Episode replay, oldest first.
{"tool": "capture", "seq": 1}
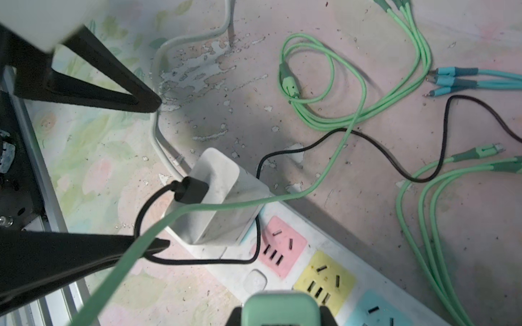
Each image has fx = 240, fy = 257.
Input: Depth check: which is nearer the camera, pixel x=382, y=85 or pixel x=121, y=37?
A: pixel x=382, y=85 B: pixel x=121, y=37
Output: A
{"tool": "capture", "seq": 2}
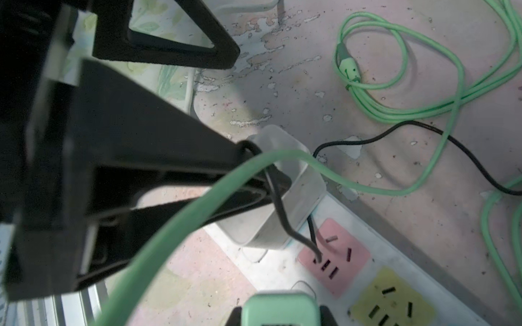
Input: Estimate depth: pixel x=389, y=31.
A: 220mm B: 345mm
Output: A
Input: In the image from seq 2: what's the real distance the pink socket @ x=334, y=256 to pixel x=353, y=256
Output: 11mm
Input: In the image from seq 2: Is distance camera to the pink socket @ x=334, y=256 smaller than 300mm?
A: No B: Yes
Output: B
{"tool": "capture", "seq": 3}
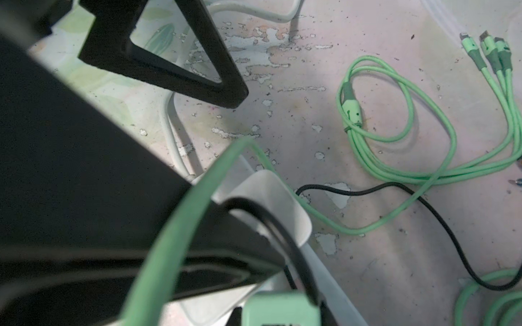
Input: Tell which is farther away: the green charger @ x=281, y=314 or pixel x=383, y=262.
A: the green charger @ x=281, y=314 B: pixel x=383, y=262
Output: B
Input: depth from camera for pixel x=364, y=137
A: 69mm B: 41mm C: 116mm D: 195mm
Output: D
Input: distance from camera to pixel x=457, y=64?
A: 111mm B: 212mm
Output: B
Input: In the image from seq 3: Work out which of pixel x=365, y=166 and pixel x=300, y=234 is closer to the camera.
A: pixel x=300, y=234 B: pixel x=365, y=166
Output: A
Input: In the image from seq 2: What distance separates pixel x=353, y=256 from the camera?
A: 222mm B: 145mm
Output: B
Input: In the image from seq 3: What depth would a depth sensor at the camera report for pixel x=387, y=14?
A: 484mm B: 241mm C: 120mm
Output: B
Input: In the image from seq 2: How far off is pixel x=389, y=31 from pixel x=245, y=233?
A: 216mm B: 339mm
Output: A
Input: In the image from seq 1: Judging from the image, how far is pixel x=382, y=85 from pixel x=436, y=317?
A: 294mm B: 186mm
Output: B
